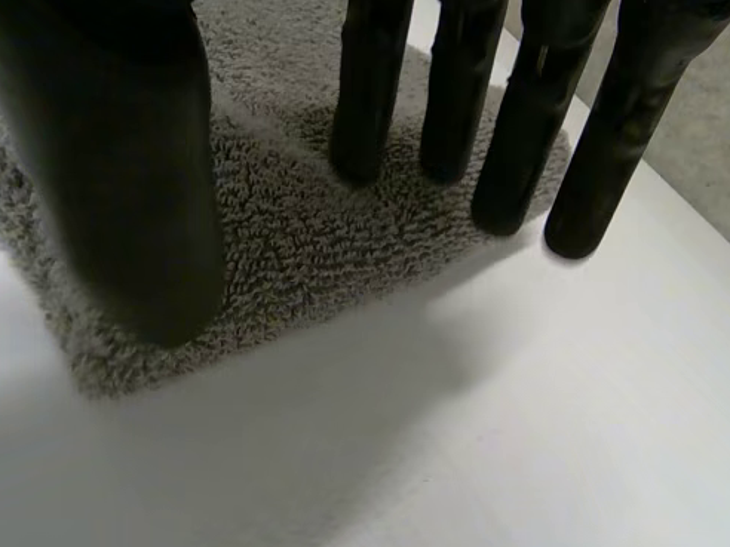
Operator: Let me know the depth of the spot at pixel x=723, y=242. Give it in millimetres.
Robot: 551 millimetres
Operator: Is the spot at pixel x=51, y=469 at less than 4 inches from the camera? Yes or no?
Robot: no
